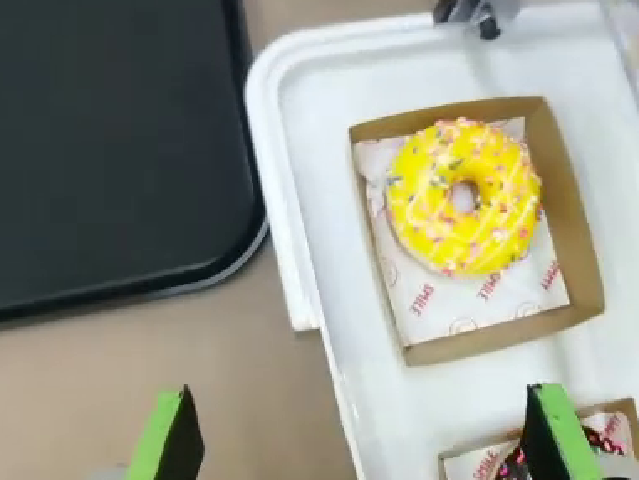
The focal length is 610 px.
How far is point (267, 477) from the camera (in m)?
0.33
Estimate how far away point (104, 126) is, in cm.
35.5
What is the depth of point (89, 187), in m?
0.35
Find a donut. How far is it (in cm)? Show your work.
Pixel: (460, 155)
Edges: (463, 120), (463, 274)
Size in pixels = 274 - 120 = 154 px
Real size: about 9.0 cm
Distance from the camera = focal length * real size / size in pixels = 610 * 9.0 / 154 = 35.6 cm
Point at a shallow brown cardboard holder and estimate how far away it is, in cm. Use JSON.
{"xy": [561, 197], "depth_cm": 37.2}
